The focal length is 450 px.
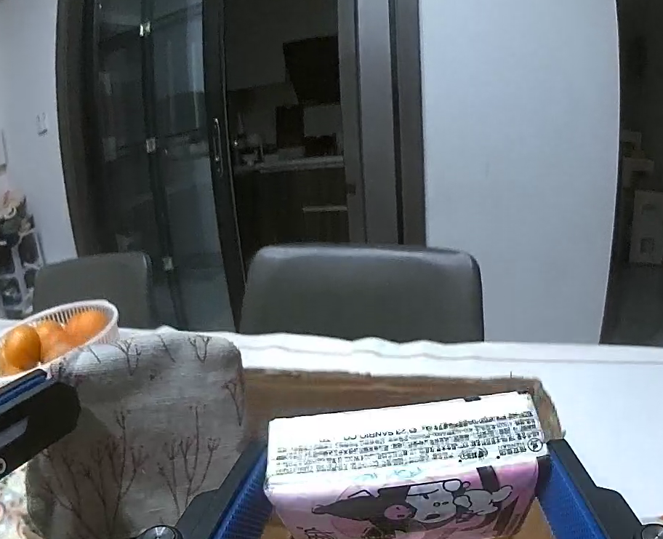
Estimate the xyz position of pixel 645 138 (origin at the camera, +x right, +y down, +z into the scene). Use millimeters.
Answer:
(2354, -1114, 2758)

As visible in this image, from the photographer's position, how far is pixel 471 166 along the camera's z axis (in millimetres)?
1255

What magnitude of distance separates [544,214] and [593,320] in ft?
1.288

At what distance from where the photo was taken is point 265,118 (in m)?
3.714

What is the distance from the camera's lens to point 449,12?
44.50 inches

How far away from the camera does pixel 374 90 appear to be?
4.665 ft

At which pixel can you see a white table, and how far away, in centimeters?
[653, 401], 37.8 centimeters

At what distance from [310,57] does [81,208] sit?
7.485 feet

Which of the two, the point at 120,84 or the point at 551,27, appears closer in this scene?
the point at 551,27

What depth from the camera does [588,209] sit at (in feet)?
3.848

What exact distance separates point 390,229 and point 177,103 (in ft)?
3.216

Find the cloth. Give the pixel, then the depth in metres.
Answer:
[144, 422], 0.161 metres

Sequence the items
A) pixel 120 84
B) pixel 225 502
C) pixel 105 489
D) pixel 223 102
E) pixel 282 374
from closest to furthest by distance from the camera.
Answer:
pixel 225 502
pixel 105 489
pixel 282 374
pixel 223 102
pixel 120 84

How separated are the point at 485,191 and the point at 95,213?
66.35 inches

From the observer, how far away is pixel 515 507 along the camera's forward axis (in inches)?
3.92

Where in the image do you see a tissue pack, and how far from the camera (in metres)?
(403,470), 0.098 metres

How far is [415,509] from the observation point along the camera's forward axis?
3.85 inches

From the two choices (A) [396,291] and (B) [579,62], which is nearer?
(A) [396,291]

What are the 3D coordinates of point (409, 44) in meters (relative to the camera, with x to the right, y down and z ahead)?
(0.205, -0.679, 1.207)

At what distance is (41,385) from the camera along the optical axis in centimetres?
12.1
